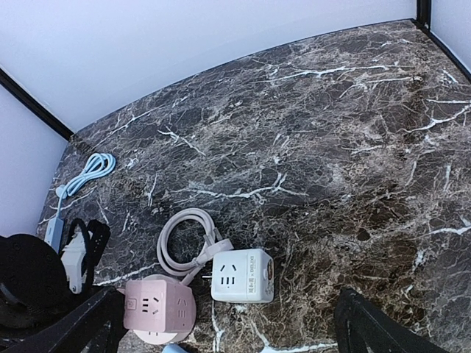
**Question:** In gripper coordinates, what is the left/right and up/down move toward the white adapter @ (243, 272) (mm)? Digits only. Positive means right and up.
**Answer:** [14, -110]

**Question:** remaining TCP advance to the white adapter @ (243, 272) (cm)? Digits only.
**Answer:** 12.1

